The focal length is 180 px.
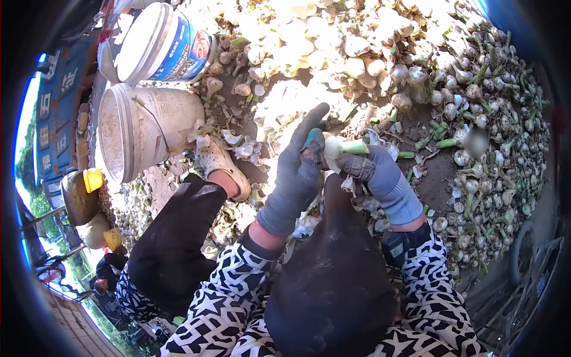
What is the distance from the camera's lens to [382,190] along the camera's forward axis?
22.6 cm

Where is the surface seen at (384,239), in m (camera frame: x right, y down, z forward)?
(0.142, 0.100, 0.250)

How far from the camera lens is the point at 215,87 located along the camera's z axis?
532 millimetres

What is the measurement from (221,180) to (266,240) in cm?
37.9

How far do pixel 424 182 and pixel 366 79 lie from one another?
1.214ft

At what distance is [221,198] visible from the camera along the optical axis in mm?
511

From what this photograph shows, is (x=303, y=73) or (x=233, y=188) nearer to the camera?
(x=303, y=73)

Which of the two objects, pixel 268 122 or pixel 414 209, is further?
pixel 268 122

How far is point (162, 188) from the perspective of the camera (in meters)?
0.805

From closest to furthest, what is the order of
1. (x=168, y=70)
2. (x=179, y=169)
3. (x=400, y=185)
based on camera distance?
(x=400, y=185), (x=168, y=70), (x=179, y=169)

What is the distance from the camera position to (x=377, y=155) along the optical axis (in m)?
0.232

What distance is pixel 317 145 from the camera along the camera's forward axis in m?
0.213

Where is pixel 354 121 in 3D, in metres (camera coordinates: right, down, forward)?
(0.174, -0.155, 0.495)

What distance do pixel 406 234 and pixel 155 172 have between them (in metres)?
1.091

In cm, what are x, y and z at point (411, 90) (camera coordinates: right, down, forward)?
(32.5, -23.7, 39.2)

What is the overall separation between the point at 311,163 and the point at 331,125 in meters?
0.074

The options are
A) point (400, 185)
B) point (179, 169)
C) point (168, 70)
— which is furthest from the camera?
point (179, 169)

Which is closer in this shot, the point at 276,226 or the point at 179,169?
the point at 276,226

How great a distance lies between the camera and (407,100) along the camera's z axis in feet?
1.258

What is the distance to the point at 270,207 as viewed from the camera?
252mm

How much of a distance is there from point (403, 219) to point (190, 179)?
21.26 inches

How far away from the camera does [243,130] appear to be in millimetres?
594

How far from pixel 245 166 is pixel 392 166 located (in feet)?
1.646
